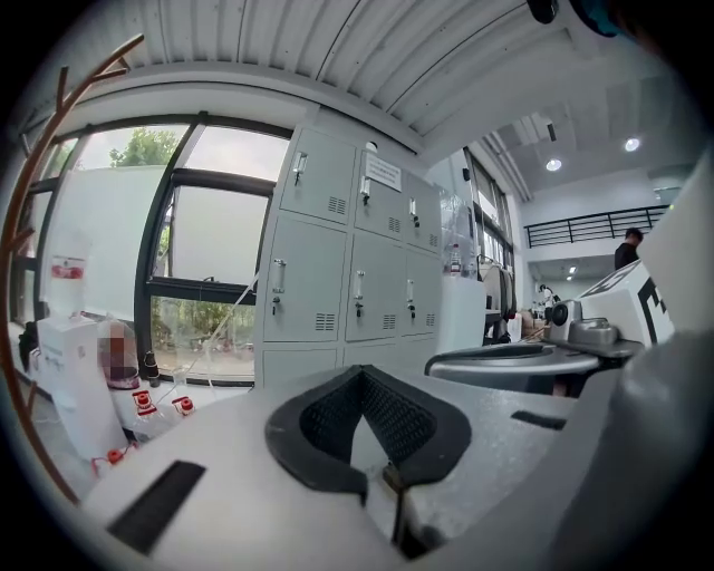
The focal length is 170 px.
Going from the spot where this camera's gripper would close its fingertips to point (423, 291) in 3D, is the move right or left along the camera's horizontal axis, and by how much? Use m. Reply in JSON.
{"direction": "right", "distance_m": 0.327}

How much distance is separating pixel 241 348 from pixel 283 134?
193.5 centimetres

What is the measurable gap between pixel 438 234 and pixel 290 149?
0.88m

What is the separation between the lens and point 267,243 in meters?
0.50

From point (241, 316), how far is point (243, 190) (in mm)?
978

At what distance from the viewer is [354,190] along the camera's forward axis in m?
0.66

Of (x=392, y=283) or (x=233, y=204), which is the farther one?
(x=233, y=204)

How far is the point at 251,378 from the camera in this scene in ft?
3.51

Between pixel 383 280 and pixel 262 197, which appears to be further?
pixel 262 197

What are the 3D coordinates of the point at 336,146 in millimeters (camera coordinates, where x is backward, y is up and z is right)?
(-622, 611, -100)

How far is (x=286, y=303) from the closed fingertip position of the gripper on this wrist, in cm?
48.7

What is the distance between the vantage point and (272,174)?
3.821 feet

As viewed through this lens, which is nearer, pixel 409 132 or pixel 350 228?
pixel 350 228

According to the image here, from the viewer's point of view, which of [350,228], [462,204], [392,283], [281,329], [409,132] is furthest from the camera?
[409,132]

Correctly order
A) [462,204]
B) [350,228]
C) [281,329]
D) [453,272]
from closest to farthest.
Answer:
[281,329]
[350,228]
[453,272]
[462,204]

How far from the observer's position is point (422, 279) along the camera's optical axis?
839 mm

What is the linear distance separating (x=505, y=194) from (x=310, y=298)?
6851 millimetres

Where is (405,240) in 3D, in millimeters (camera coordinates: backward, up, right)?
(-790, 214, 227)

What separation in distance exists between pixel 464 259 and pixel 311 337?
1.10 meters

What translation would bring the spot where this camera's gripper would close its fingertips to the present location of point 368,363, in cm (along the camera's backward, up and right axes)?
(-56.5, -28.2, 3.4)

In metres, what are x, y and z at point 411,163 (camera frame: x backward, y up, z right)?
(-1.495, 1.261, 0.543)

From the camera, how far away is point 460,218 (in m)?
1.12

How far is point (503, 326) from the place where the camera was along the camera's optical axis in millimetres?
1715

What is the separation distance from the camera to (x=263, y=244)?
1.634 ft

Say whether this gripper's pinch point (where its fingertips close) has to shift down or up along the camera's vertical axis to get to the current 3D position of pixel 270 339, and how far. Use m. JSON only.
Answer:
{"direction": "down", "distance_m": 0.129}

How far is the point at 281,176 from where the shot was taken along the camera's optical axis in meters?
0.52

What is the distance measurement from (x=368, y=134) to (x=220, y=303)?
191.6 centimetres
